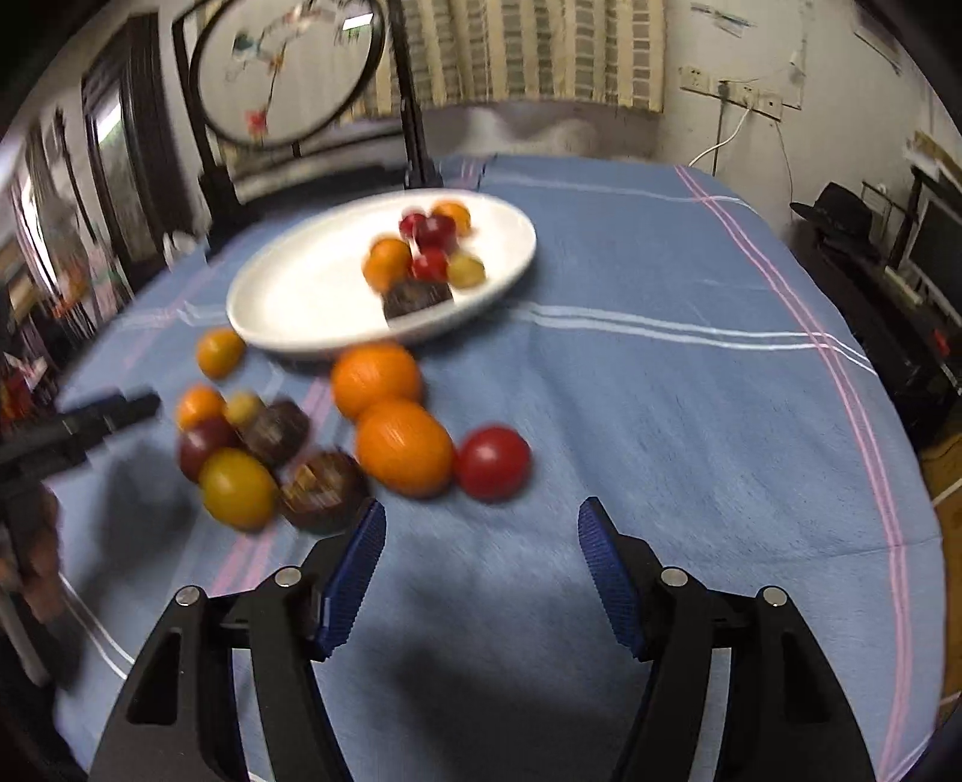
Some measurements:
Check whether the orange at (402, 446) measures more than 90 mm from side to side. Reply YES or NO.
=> NO
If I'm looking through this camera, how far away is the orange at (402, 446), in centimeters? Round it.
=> Around 14 cm
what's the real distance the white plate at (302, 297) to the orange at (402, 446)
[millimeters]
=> Around 215 mm
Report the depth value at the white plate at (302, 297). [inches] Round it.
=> Around 11 in
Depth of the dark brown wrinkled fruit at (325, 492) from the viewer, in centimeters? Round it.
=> Around 14 cm
